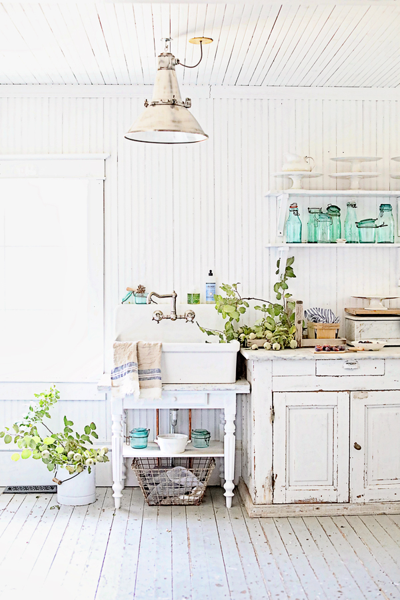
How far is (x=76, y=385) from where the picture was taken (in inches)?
155

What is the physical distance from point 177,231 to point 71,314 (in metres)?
0.89

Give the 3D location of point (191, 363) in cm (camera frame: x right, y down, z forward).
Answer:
(-5, 37, 351)

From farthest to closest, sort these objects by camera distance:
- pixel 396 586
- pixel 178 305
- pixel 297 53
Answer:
1. pixel 178 305
2. pixel 297 53
3. pixel 396 586

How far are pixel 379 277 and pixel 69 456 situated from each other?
2306 millimetres

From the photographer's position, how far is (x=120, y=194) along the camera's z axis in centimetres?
396

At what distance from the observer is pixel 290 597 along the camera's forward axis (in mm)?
2568

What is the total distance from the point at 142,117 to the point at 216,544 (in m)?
2.12

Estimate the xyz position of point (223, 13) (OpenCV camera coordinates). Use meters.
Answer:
(0.11, -1.34, 2.80)

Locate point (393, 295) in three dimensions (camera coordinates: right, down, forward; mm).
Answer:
(1299, -29, 4043)

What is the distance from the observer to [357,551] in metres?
2.99

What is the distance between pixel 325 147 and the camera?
401 cm

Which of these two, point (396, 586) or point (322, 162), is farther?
point (322, 162)

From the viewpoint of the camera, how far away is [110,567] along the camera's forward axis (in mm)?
2826

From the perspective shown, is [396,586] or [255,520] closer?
[396,586]

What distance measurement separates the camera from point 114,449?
3.56 meters

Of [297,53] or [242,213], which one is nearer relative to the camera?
[297,53]

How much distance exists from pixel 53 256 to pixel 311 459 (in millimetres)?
2087

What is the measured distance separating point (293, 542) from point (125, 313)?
1.72 metres

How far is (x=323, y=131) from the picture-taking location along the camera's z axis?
401 cm

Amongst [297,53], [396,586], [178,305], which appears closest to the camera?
[396,586]

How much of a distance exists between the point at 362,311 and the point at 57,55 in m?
2.37

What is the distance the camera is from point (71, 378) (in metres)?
3.98
